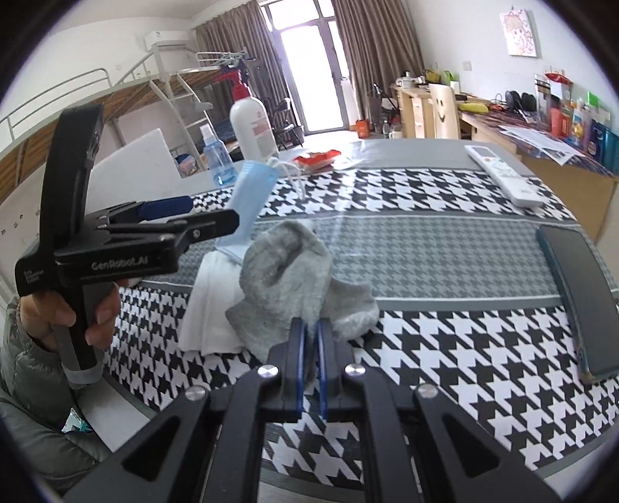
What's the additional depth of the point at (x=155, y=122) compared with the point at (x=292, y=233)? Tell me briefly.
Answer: The depth of the point at (x=155, y=122) exceeds that of the point at (x=292, y=233) by 2049 mm.
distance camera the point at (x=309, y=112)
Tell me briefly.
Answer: The estimated depth of the point at (x=309, y=112) from the camera is 3368 mm.
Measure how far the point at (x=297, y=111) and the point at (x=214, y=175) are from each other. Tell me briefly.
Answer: A string stretched from the point at (x=297, y=111) to the point at (x=214, y=175) would measure 3698 mm.
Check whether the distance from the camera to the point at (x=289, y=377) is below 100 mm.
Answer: yes
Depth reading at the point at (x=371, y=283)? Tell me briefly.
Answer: Seen from the camera, the point at (x=371, y=283) lies at a depth of 176 mm.
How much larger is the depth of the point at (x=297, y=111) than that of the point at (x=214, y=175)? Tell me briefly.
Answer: The difference in camera distance, the point at (x=297, y=111) minus the point at (x=214, y=175), is 2886 mm.
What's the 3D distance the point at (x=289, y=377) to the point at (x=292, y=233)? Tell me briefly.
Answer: The point at (x=289, y=377) and the point at (x=292, y=233) are 91 mm apart.
